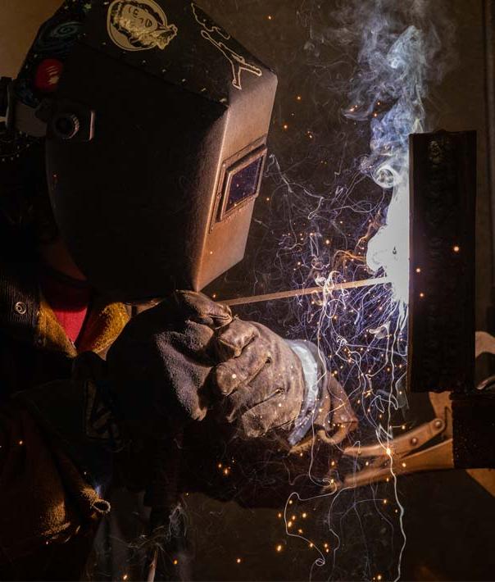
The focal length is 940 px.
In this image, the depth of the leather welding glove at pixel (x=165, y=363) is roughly 0.768 metres.
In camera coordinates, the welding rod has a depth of 0.999 metres.
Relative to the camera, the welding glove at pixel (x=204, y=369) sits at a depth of 0.789 metres.
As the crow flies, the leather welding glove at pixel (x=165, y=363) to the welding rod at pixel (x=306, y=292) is 0.272 metres.
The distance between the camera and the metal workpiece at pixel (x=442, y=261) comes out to 0.821 metres.
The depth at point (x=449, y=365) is 0.837 metres.
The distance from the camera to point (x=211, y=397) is 0.794 metres.
